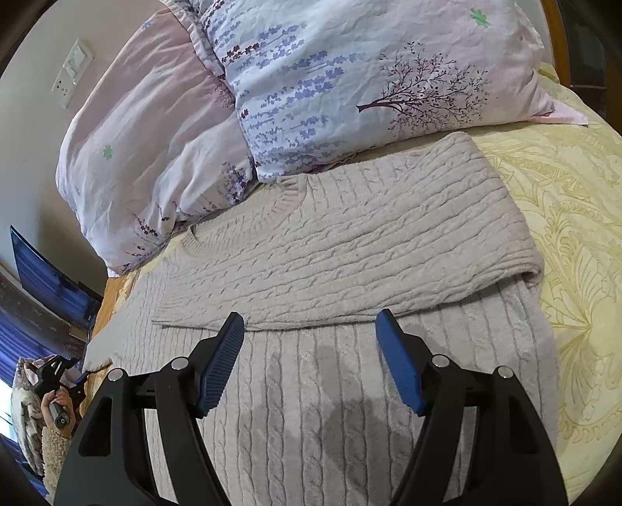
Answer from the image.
### What's the z-distance of point (503, 329) from the camera? Give it in cm.
9.6

### What's the camera depth reading for point (197, 71)? Give it in cm.
22.1

### Work out which of point (418, 353) and point (356, 334) is closer to the camera.
point (418, 353)

### Tell me the distance from the viewpoint to point (445, 280). Give it in cm.
12.7

### Point (188, 189) is how far from the camera? Give it in cm.
30.1

### Is the camera more than 80 centimetres away from point (129, 249)? Yes or no?
No

